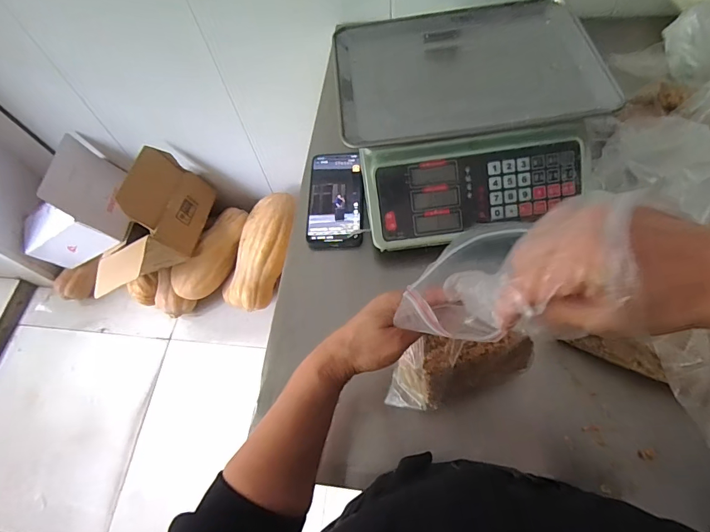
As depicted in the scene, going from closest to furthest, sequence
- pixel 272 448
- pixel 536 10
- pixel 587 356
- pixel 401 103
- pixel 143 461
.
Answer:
pixel 272 448 < pixel 587 356 < pixel 401 103 < pixel 536 10 < pixel 143 461

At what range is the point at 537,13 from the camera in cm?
56.5

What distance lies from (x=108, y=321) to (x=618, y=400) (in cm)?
153.7

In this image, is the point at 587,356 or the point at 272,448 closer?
the point at 272,448

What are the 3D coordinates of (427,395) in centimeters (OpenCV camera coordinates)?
(7.5, 13.3, 41.4)

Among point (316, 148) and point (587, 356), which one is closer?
point (587, 356)

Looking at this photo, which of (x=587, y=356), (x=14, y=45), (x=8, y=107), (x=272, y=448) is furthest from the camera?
(x=8, y=107)

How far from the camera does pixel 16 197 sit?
50.39 inches

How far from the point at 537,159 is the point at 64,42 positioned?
1.072 metres

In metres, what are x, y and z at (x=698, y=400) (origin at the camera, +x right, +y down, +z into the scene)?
(0.284, 0.112, 0.334)

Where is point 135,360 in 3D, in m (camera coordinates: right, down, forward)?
(-0.735, 0.315, 1.350)

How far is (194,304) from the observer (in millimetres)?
1364

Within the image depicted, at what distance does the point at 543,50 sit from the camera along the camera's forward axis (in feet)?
1.762

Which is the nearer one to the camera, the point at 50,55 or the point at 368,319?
the point at 368,319

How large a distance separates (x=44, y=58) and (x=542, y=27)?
106.8 cm

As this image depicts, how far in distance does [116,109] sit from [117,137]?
0.271 ft

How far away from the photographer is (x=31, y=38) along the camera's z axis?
0.901 m

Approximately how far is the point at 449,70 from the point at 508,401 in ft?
1.414

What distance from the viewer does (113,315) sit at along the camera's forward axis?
144.8 centimetres

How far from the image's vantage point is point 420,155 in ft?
1.646

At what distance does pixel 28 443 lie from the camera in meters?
1.238

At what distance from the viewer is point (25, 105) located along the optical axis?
109.8cm

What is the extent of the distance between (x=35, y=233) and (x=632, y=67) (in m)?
1.552
